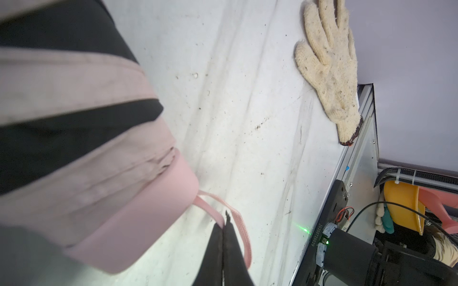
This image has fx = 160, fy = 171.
How far ahead of the fingertips, along the gripper's axis, is the glove located at (326, 63)? Measure in millimeters. Use a full sentence.
Moving straight along its axis, the tool tip reaches the level of the glove located at (326, 63) after 145 mm.
Distance and direction, both horizontal and vertical, from the gripper's aim to the glove located at (326, 63)? Measure in millimeters. Use a full sentence.
In its own frame, the gripper should go toward the glove located at (326, 63) by 119 mm right and 79 mm up.
